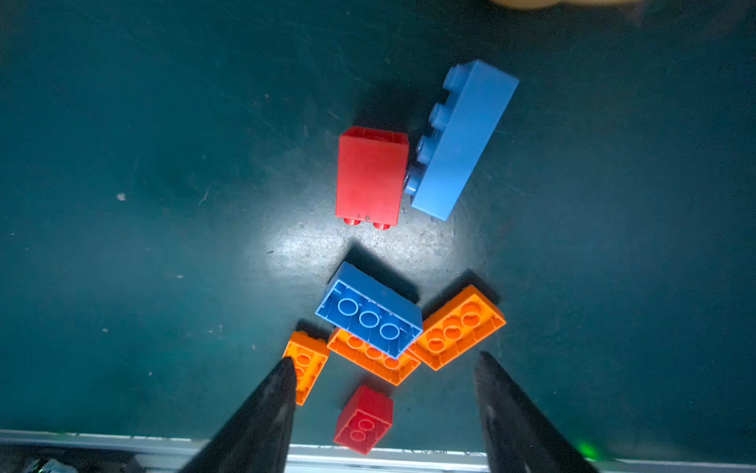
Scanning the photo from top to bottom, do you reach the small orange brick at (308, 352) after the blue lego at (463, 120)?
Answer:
Yes.
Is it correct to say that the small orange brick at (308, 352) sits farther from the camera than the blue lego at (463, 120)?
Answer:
Yes.
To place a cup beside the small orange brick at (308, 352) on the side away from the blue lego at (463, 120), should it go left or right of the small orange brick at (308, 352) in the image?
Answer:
Left.
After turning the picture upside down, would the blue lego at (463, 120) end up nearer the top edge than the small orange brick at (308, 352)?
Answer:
No.
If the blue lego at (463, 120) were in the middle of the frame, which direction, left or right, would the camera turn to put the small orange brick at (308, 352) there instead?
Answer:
Left.
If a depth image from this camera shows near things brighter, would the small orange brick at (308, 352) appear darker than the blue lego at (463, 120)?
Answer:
Yes.
